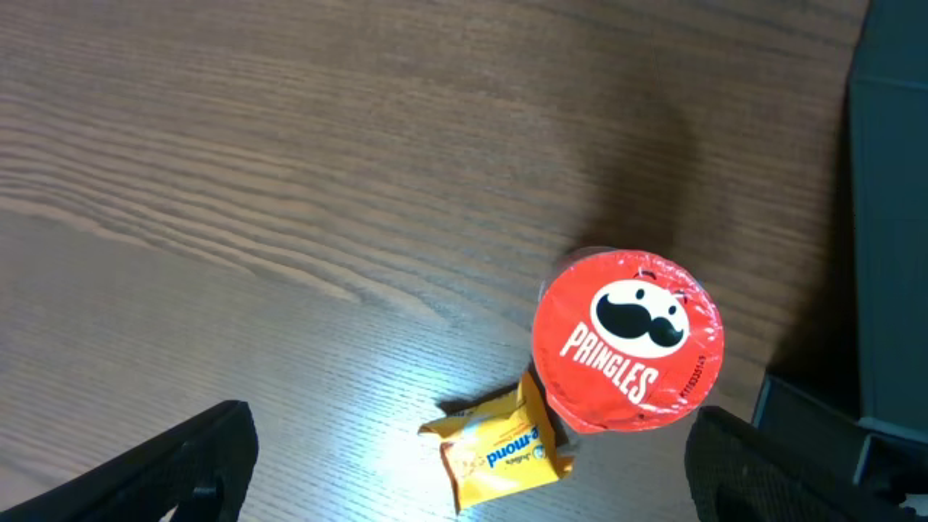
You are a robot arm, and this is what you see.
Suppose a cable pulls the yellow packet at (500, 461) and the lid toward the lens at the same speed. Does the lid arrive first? yes
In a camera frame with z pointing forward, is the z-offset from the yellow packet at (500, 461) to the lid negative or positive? negative
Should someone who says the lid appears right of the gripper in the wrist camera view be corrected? no
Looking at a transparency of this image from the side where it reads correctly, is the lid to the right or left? right
